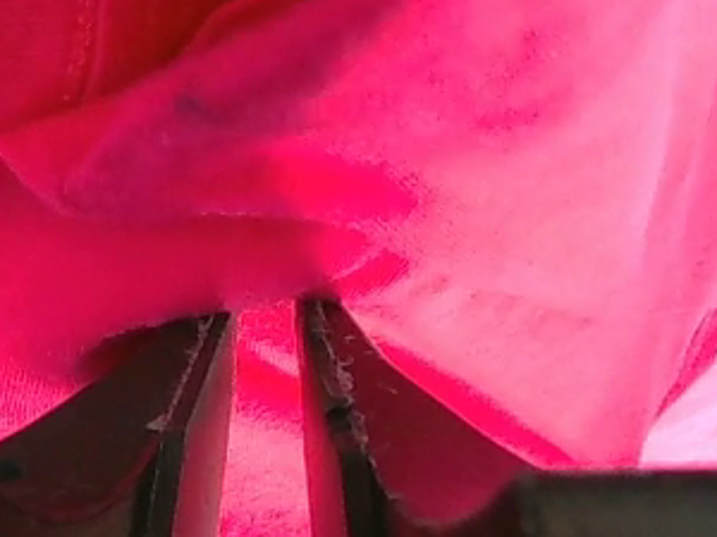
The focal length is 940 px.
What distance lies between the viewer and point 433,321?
170mm

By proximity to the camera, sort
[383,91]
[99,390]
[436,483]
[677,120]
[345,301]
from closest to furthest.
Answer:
[436,483] → [99,390] → [383,91] → [345,301] → [677,120]

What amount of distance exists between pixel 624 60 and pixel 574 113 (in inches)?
0.44

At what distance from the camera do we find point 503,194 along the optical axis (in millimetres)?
151

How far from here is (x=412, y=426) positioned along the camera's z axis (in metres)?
0.09

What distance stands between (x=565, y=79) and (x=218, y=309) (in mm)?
61

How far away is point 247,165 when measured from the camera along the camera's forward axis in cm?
11.5

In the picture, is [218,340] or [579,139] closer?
[218,340]

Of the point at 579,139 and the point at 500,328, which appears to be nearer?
the point at 579,139

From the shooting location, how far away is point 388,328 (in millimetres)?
162

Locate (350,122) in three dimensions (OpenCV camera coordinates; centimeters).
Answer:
(-0.1, -1.9, 11.8)

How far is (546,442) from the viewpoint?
0.25 metres

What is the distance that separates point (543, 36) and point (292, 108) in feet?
0.13

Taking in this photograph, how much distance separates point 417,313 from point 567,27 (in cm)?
5.6

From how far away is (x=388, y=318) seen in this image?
0.522ft

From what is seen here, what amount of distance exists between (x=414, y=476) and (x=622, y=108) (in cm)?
9.8

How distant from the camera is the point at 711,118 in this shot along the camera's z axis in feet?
0.63

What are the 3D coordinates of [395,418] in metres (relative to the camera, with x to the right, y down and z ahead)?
(0.003, 0.014, 0.091)

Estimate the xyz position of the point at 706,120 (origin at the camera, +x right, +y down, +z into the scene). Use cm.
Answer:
(6.9, -3.0, 19.0)

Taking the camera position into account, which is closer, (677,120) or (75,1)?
(75,1)

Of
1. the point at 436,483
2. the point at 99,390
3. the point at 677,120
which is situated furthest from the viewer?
the point at 677,120

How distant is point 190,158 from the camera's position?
4.31 inches
